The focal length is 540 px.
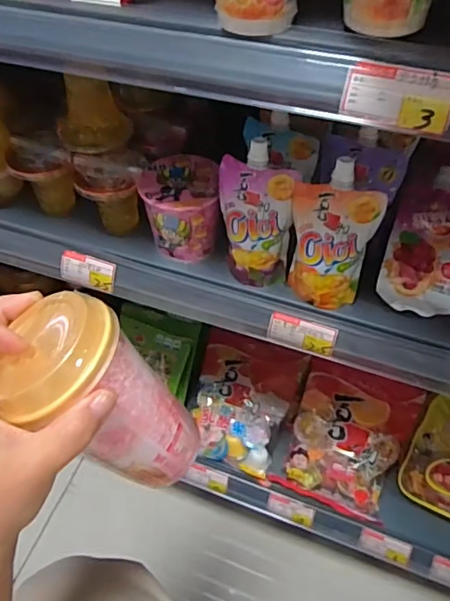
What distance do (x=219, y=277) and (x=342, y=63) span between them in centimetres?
30.2

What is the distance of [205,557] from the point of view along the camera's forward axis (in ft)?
3.207

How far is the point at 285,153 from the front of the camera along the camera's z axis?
1.848 feet

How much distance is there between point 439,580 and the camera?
0.821 metres

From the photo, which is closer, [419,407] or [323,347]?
[323,347]

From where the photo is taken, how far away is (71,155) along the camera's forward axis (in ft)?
2.041

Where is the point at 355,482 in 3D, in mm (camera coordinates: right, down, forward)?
(198, 271, 832)

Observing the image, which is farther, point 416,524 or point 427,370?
point 416,524

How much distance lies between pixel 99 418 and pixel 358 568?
0.784m

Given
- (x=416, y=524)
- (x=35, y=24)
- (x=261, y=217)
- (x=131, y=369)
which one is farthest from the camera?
(x=416, y=524)

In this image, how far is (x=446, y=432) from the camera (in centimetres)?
81.8

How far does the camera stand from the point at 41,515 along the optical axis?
1.007m

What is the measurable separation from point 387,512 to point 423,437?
128 millimetres

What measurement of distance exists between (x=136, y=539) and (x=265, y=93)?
0.875m

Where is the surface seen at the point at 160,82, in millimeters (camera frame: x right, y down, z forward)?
(-50, -171, 405)

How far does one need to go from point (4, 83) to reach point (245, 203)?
446 mm

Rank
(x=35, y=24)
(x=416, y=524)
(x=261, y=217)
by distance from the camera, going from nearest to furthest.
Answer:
(x=35, y=24)
(x=261, y=217)
(x=416, y=524)

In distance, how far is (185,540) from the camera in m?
0.990

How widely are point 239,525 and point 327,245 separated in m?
0.649

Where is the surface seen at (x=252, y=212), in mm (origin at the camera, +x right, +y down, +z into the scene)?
(28, -91, 539)

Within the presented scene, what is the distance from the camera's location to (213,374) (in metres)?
0.921

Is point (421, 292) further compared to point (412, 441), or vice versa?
point (412, 441)

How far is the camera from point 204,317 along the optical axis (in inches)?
24.75
